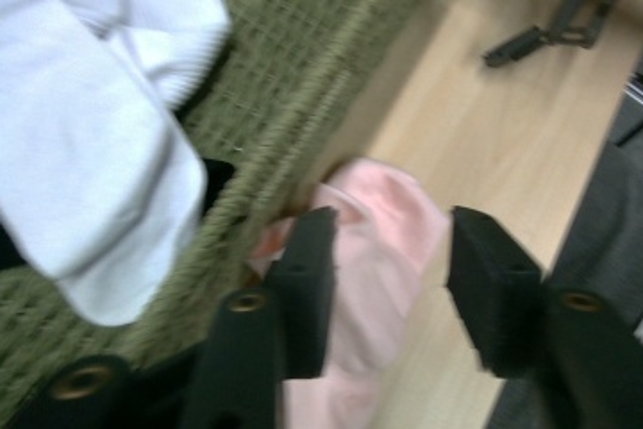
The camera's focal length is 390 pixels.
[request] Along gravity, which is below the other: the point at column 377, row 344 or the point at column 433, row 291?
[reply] point at column 433, row 291
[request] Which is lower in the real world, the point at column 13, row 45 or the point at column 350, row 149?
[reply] point at column 350, row 149
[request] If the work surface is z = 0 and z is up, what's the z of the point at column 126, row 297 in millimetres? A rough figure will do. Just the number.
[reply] 32
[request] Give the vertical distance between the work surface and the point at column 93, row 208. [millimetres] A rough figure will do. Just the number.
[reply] 42
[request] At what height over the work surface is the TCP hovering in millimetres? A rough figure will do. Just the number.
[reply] 125
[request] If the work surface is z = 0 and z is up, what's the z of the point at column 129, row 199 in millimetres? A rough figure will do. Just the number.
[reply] 41
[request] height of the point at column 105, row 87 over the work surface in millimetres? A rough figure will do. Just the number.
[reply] 34
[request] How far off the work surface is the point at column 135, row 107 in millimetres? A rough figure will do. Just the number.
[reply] 33
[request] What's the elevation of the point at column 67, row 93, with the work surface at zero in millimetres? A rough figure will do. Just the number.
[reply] 32
